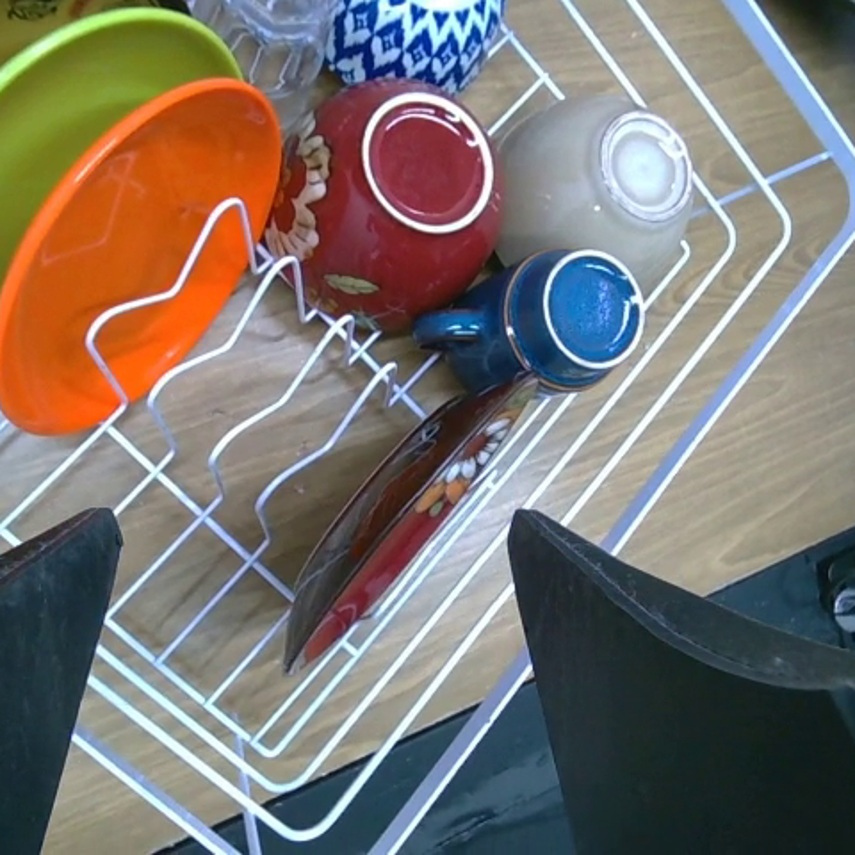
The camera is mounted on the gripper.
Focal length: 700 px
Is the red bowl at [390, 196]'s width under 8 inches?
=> Yes.
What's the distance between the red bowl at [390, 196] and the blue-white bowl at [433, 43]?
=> 3.9 inches.
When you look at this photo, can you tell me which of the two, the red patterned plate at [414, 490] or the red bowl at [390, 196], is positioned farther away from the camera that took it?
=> The red bowl.
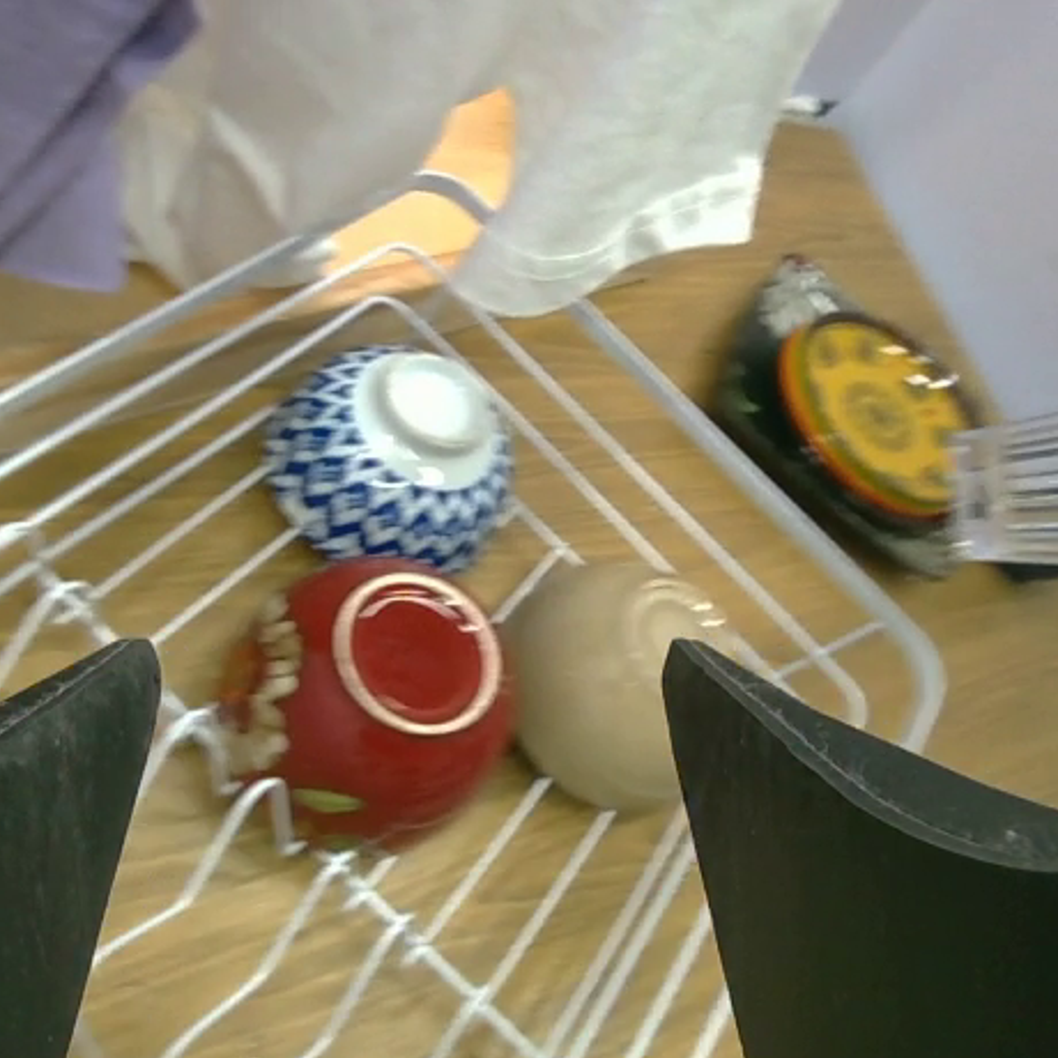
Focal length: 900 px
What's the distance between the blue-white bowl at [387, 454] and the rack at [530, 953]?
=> 8.3 inches.
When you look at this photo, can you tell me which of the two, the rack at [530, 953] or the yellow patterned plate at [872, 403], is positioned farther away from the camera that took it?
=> The yellow patterned plate.
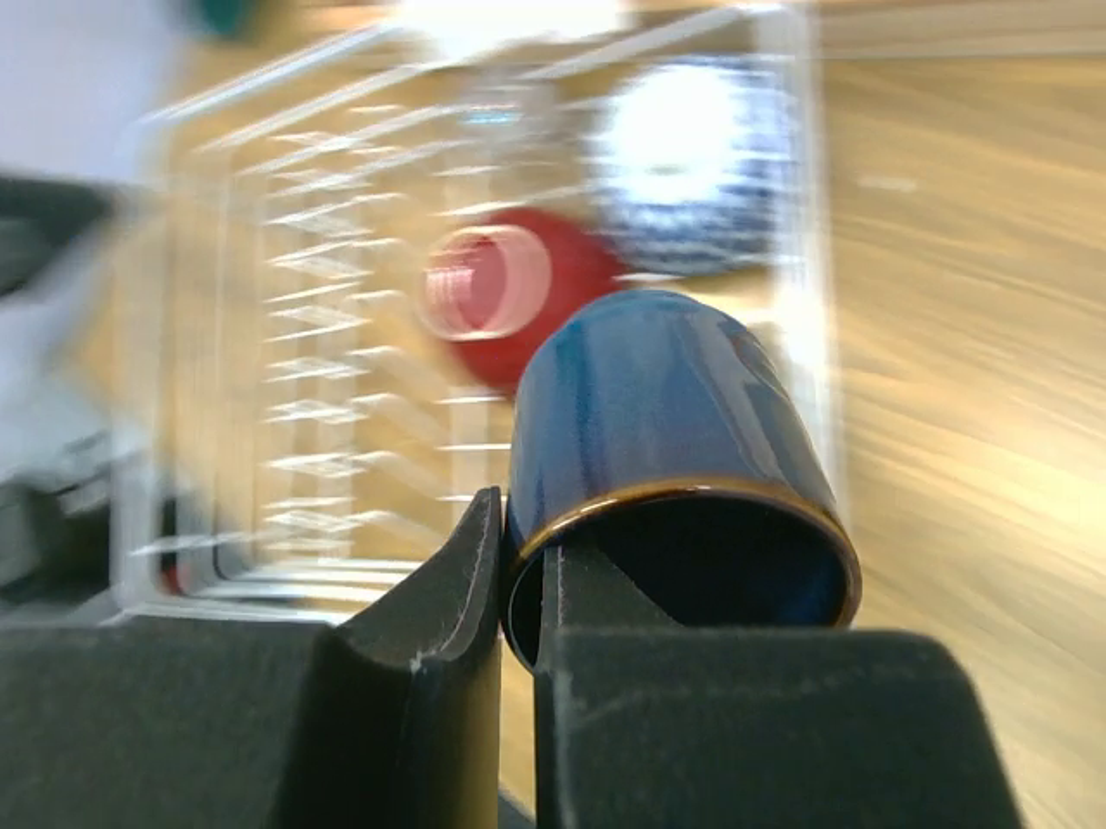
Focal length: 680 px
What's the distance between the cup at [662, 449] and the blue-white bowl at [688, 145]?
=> 9.5 inches.
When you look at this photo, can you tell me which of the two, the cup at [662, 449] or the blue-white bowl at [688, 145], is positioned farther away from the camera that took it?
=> The blue-white bowl.
